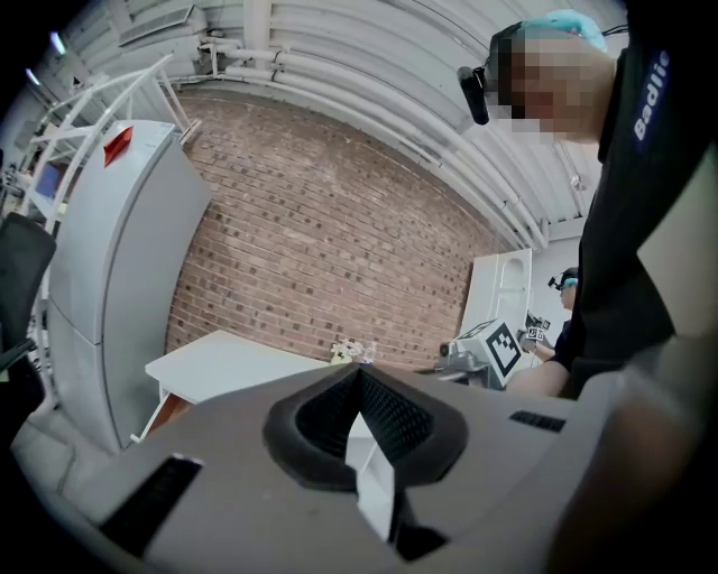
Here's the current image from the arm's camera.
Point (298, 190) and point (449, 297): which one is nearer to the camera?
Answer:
Point (298, 190)
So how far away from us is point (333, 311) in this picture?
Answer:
106.8 cm
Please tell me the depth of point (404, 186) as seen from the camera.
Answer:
128.4 cm
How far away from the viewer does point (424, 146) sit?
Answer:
116.6 cm
